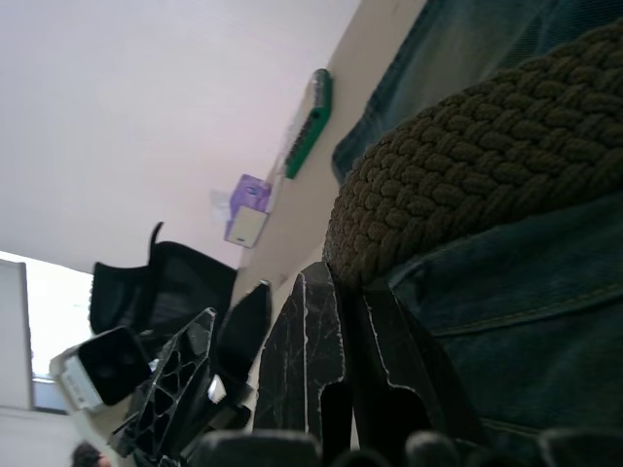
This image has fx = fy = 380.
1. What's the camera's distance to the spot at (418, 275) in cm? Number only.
20.6
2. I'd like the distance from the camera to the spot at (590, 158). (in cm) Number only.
5.9
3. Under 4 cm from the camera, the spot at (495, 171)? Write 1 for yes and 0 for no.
0
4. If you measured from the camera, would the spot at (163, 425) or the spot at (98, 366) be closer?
spot at (163, 425)
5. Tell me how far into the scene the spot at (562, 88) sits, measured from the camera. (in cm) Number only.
6.5
